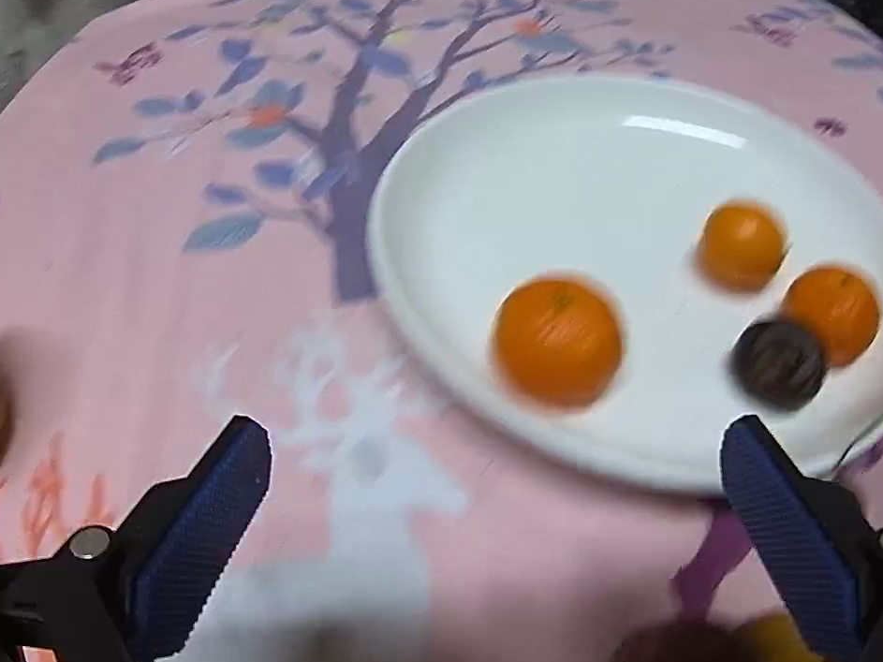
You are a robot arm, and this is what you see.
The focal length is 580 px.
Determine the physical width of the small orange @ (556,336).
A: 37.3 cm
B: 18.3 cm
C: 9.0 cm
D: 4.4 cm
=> D
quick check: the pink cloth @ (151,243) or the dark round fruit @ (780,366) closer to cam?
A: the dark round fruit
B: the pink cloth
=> A
